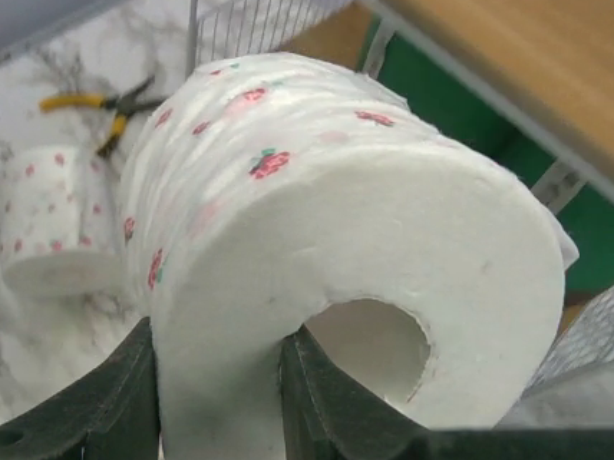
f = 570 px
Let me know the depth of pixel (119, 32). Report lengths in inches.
29.8 inches
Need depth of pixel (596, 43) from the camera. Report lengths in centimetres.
25.1 centimetres
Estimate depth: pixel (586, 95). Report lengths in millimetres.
233 millimetres
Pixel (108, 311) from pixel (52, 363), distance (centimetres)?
7.5 centimetres
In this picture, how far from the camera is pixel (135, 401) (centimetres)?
8.6 centimetres
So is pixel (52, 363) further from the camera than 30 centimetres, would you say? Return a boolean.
true
